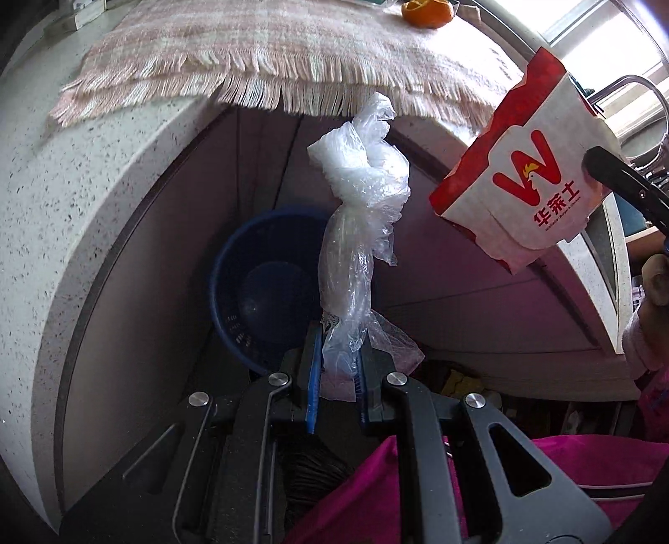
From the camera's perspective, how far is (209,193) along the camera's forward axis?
0.25 meters

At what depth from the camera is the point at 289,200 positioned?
41.4cm

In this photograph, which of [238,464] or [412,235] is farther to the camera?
[412,235]

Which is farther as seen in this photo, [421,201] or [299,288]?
[299,288]

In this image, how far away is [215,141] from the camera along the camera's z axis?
192mm

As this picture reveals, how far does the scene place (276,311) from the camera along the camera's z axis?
0.51 metres

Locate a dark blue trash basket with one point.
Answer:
[259, 288]

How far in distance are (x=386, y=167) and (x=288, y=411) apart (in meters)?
0.12

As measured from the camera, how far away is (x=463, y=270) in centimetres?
37.2

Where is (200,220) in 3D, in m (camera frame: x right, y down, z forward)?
(-0.155, -0.052, 0.265)

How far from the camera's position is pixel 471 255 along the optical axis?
0.33 meters

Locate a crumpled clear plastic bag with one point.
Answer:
[358, 218]

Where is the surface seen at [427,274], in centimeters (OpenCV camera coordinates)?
(16.2, 1.6, 43.6)

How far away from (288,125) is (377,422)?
292 millimetres

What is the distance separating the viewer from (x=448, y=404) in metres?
0.07

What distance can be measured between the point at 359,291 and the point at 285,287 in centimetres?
42.7

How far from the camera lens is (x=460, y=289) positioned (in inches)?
16.86

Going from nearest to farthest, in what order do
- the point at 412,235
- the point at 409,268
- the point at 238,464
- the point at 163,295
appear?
the point at 238,464, the point at 163,295, the point at 412,235, the point at 409,268

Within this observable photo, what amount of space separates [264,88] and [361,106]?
6.9cm
